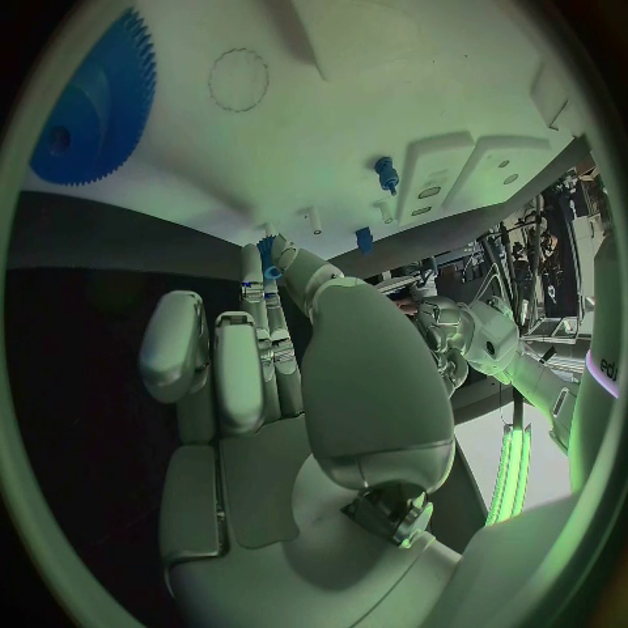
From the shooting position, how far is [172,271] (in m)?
0.155

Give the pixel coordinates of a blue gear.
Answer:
(93, 104)

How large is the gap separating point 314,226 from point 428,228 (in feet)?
0.784

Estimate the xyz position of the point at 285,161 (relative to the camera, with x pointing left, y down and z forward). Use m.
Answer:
(0.013, -0.070, 0.086)

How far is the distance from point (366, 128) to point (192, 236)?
14.2 cm

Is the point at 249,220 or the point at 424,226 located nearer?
the point at 249,220

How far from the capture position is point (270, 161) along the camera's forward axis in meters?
0.083

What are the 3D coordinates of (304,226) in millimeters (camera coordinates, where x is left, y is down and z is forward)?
(5, -69, 165)

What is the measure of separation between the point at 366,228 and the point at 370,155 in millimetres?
108

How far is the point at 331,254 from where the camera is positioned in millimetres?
260

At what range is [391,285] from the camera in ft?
4.900

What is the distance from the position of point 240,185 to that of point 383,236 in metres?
0.211

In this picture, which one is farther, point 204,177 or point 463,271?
point 463,271

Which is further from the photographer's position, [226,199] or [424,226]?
[424,226]

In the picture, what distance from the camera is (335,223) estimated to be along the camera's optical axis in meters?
0.174

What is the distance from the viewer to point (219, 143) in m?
0.061

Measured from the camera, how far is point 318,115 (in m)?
0.063

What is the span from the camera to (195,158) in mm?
62
